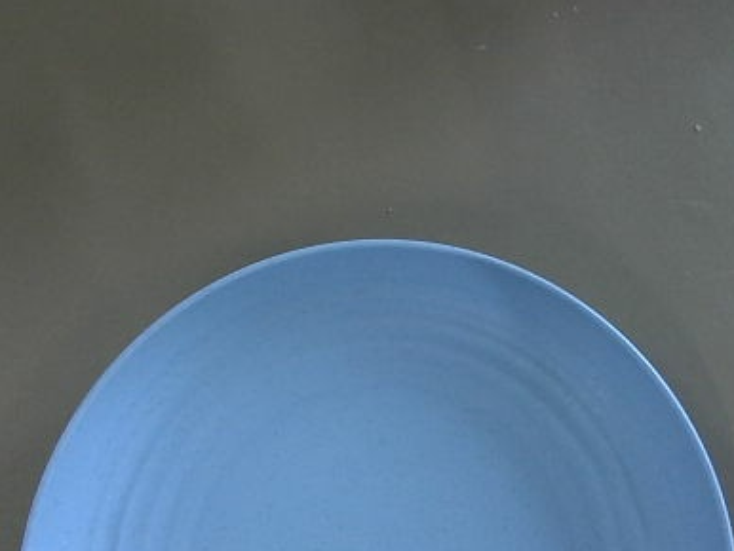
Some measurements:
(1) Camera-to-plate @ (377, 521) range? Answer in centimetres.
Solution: 30.1 cm
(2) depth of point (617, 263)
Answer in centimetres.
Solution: 32.3 cm
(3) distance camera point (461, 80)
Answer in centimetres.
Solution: 33.9 cm
